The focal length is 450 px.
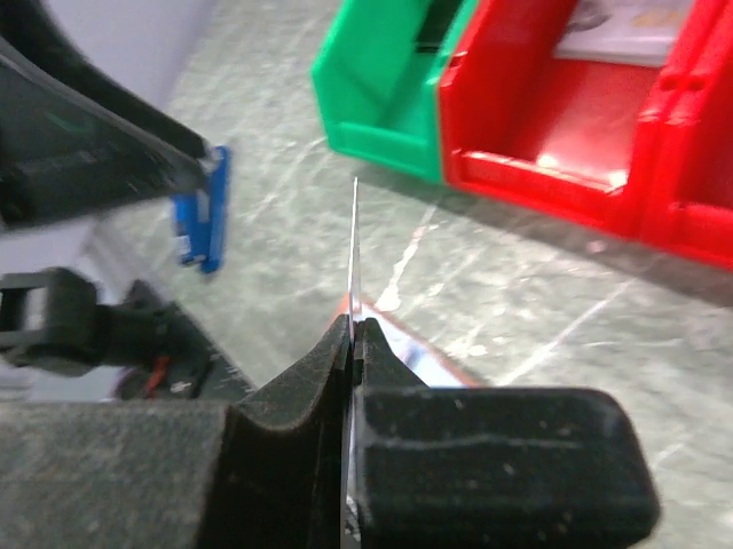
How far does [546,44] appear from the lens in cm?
29.9

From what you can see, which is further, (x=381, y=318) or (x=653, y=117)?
(x=381, y=318)

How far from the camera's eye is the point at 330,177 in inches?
16.06

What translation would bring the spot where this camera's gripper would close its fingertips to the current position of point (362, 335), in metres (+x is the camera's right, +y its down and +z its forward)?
(0.000, 0.001, -0.025)

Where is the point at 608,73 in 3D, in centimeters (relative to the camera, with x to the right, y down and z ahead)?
(14.7, -12.4, 28.0)

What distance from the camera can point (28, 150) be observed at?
0.556 feet

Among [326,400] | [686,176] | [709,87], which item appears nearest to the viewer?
[326,400]

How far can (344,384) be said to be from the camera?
0.311 feet

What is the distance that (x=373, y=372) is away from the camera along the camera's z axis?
0.313 feet

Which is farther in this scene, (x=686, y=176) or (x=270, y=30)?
(x=270, y=30)

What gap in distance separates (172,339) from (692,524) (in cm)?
45.3

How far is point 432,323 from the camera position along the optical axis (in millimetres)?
312

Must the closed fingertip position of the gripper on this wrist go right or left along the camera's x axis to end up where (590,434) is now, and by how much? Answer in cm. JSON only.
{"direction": "right", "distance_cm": 1.8}

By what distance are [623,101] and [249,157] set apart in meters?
0.364

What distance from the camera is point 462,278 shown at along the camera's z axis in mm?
308

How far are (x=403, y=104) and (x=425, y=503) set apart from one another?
1.243 feet

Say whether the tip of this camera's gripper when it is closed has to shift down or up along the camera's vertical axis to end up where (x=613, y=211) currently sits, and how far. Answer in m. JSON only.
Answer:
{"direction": "up", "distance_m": 0.047}

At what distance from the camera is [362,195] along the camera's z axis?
0.380m

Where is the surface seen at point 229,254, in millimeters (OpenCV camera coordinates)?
(-151, -18, 468)

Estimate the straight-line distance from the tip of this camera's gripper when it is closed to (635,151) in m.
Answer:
0.147

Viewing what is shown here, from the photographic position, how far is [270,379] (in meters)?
0.389

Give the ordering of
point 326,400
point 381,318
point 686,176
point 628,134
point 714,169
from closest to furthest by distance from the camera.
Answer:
point 326,400 < point 686,176 < point 714,169 < point 628,134 < point 381,318

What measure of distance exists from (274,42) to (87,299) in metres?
0.345

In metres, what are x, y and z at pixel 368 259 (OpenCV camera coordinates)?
(-0.005, -0.010, 0.360)

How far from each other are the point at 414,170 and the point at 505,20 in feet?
0.347

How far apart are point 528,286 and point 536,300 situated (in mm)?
10

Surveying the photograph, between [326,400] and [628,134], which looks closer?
[326,400]
